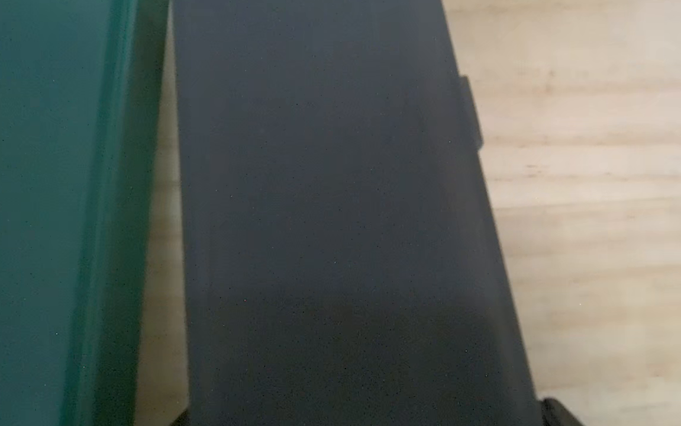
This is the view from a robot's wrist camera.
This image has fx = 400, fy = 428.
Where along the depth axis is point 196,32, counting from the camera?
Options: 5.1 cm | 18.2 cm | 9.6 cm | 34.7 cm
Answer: 9.6 cm
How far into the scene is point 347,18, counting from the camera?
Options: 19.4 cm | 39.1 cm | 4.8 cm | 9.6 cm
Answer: 9.6 cm
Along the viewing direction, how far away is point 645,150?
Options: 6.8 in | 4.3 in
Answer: 4.3 in
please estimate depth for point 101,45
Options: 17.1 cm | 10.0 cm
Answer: 10.0 cm
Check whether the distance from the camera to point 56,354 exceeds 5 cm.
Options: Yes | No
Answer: Yes
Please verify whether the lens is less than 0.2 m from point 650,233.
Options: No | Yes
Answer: Yes
